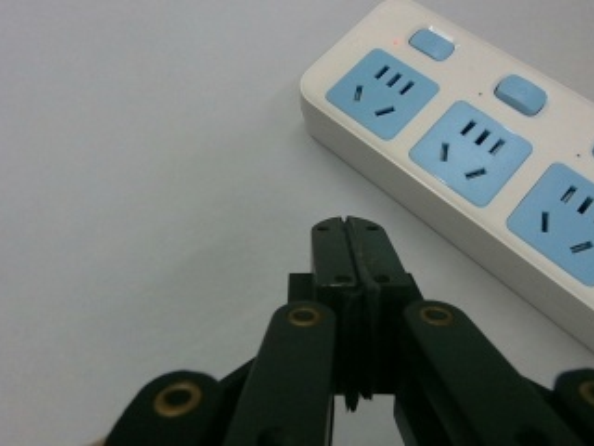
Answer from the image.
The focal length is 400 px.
Check whether the distance from the camera to the spot at x=420, y=149 is below 0.27 meters.
[1] Yes
[2] No

1

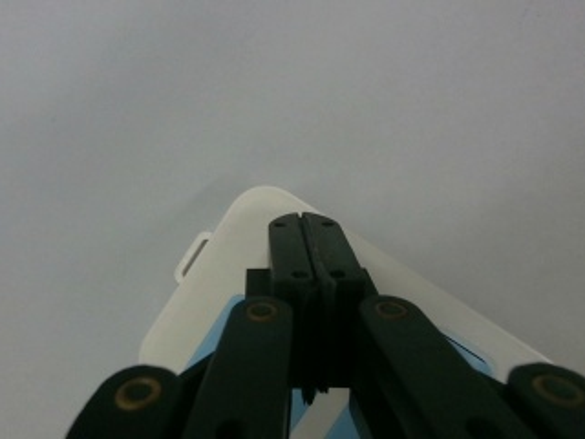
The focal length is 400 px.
Check whether the distance from the camera to the spot at x=487, y=396 is below 0.1 meters.
[1] No
[2] Yes

2

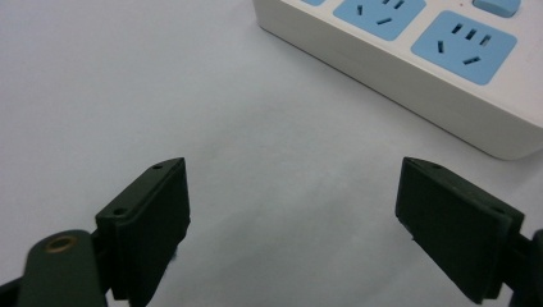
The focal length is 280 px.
Check whether the distance from the camera to the spot at x=466, y=259 is below 0.16 meters.
[1] Yes
[2] No

1

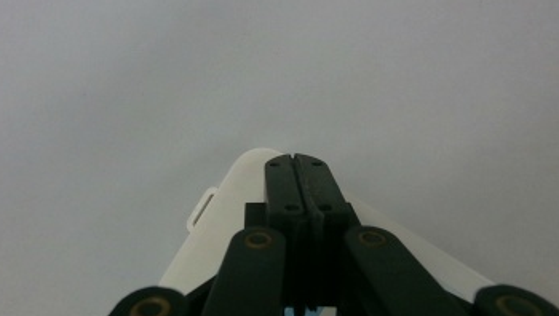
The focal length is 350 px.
Check whether the distance from the camera to the spot at x=382, y=176 is below 0.4 meters.
[1] Yes
[2] No

1

